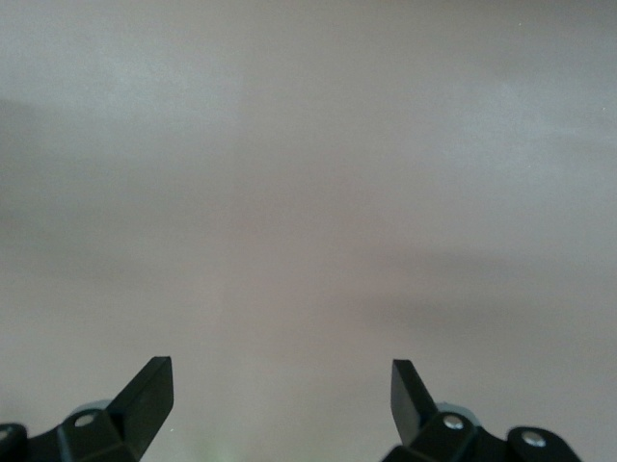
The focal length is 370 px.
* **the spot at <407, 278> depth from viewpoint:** 57 cm
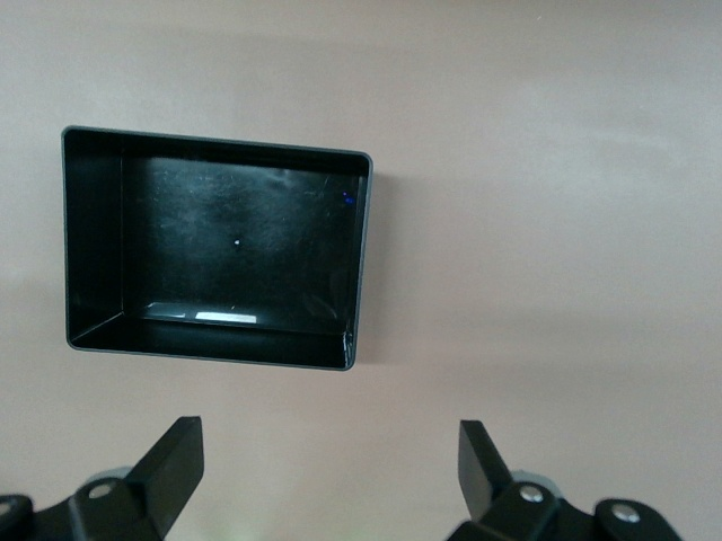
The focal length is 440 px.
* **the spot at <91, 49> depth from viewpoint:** 53 cm
